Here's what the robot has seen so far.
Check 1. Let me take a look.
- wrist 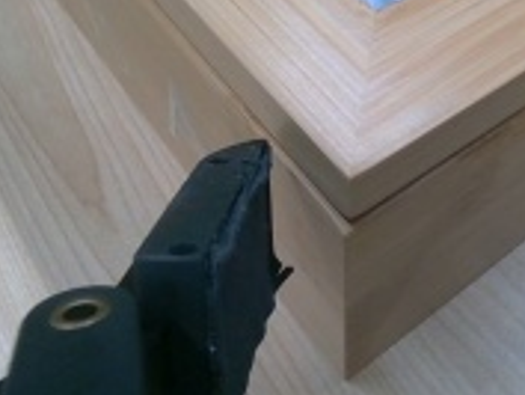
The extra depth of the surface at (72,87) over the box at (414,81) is 5 inches.
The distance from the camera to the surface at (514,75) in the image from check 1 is 4 inches.
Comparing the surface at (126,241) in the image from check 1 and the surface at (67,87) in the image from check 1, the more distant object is the surface at (67,87) in the image from check 1.
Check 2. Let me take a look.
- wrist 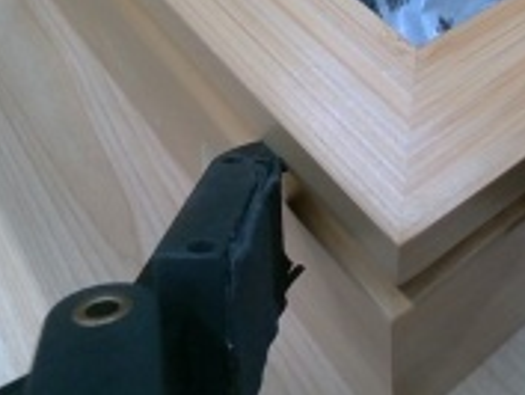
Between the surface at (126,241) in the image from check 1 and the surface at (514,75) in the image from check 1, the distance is 5 inches.
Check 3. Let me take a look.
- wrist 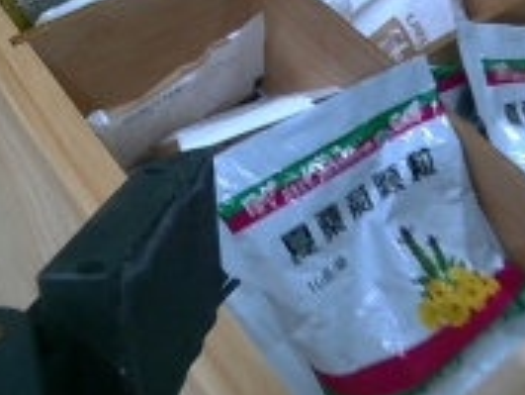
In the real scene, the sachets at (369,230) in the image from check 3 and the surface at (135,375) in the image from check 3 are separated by 3 inches, point to point.
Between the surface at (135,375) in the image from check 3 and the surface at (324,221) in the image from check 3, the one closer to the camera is the surface at (135,375) in the image from check 3.
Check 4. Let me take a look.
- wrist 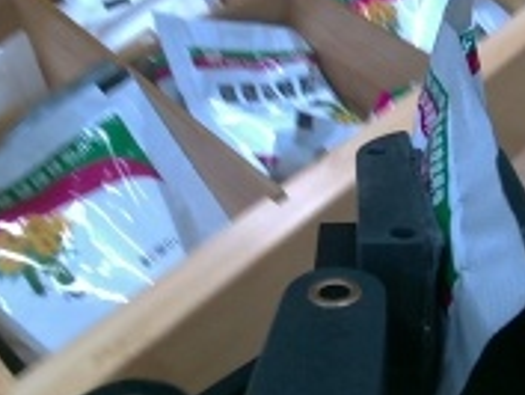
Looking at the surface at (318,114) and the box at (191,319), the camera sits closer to the box at (191,319).
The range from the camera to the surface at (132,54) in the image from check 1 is 7 inches.
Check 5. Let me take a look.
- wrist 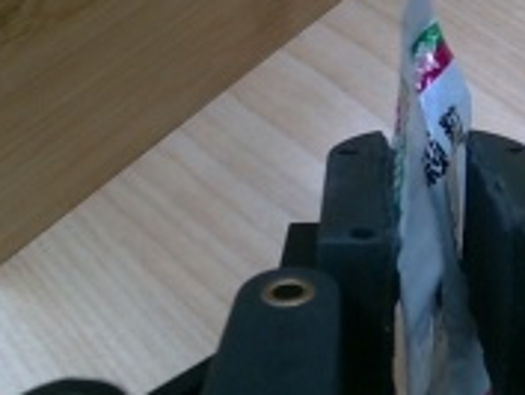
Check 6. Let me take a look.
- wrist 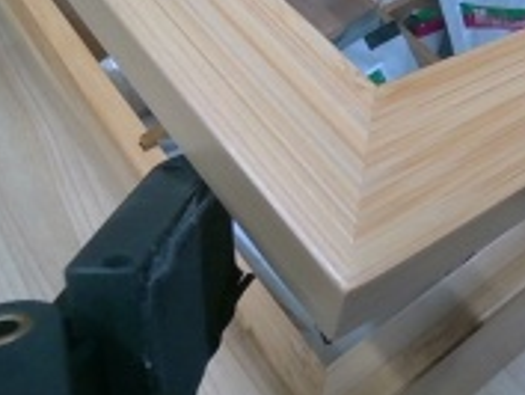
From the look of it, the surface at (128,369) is 3 inches from the camera.
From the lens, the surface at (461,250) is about 3 inches away.
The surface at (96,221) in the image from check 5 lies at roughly 6 inches from the camera.
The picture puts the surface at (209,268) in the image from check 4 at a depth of 6 inches.
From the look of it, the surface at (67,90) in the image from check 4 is 7 inches from the camera.
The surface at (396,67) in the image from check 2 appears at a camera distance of 3 inches.
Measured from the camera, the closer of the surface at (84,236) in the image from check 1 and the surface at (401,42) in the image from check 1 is the surface at (401,42) in the image from check 1.
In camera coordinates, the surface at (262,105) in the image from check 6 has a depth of 3 inches.
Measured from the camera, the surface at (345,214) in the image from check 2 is 3 inches away.
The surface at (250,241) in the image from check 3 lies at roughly 5 inches from the camera.
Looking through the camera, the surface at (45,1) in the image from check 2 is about 10 inches away.
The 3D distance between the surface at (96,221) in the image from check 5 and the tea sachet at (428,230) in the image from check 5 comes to 3 inches.
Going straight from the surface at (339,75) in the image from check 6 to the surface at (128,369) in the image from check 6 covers 2 inches.
